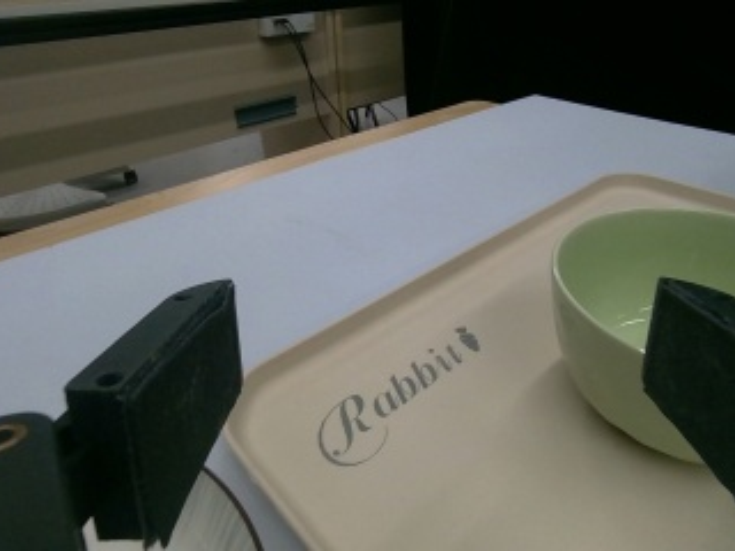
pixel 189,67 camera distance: 131.4 cm
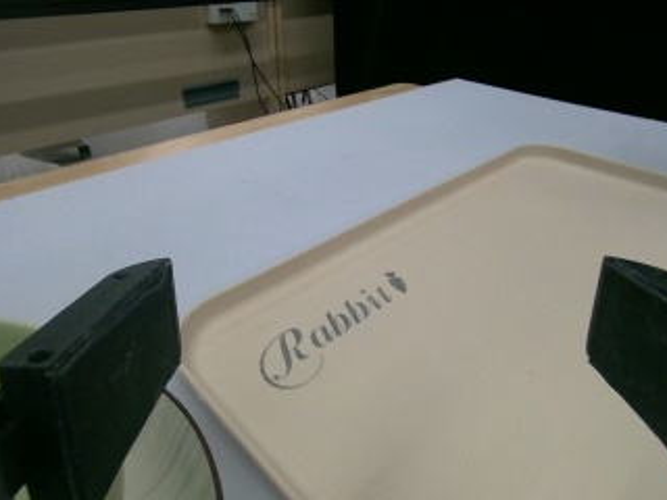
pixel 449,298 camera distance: 24.7 cm
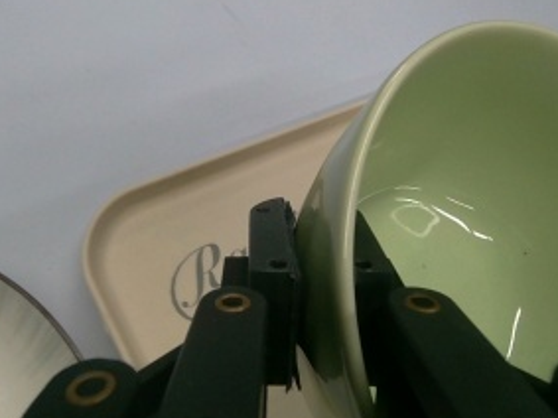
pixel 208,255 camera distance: 19.9 cm
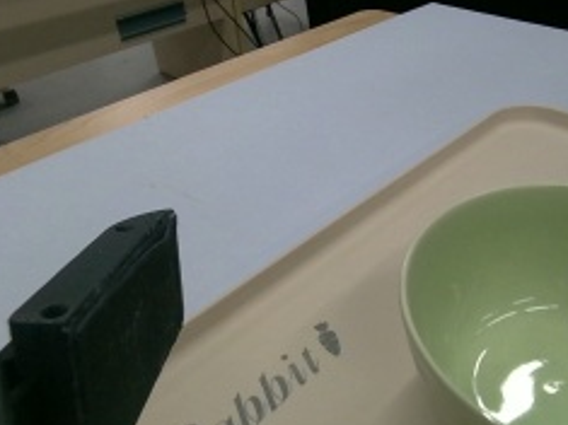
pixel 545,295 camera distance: 22.7 cm
